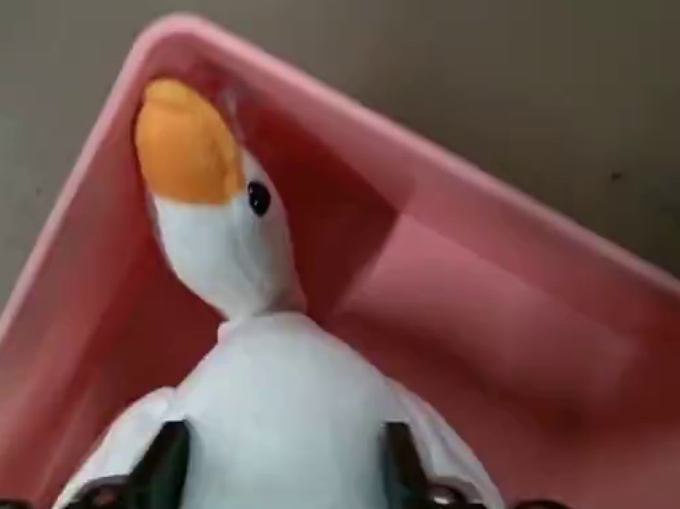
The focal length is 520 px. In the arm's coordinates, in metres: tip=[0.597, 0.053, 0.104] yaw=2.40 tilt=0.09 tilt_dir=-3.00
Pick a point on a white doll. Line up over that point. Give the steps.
White doll: pixel (276, 472)
Where the gripper would land: (289, 440)
Gap right in the picture ≈ -0.003 m
Gap up in the picture ≈ 0.002 m
Picture right, in the arm's axes = (cos(yaw), sin(yaw)) = (cos(2.40), sin(2.40)) = (-0.737, 0.675)
Picture up, in the arm's axes = (-sin(yaw), cos(yaw)) = (-0.675, -0.737)
Move = gap right · picture right + gap up · picture up = -0.003 · (-0.737, 0.675) + 0.002 · (-0.675, -0.737) = (0.001, -0.003) m
Goal = tip + move = (0.597, 0.053) + (0.001, -0.003) = (0.598, 0.050) m
Distance to move = √(0.001² + (-0.003)²) = 0.003 m
Lined up to begin with (within 0.02 m)? 0.003 < 0.02, so yes
